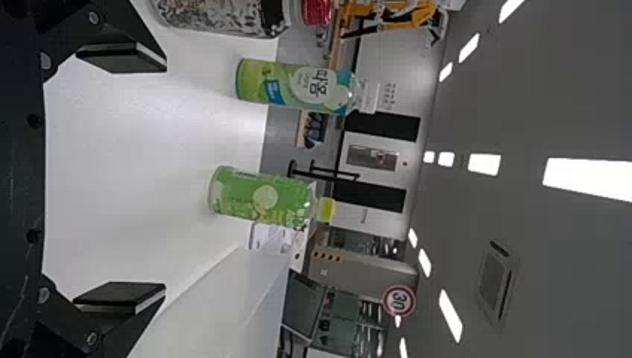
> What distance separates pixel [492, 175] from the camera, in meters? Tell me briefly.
Pixel [492, 175] lies at roughly 4.5 metres from the camera.
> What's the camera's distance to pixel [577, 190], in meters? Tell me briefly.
Relative to the camera, pixel [577, 190] sits at a depth of 2.6 metres.
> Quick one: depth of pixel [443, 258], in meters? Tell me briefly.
The z-distance from the camera to pixel [443, 258] is 5.9 metres.
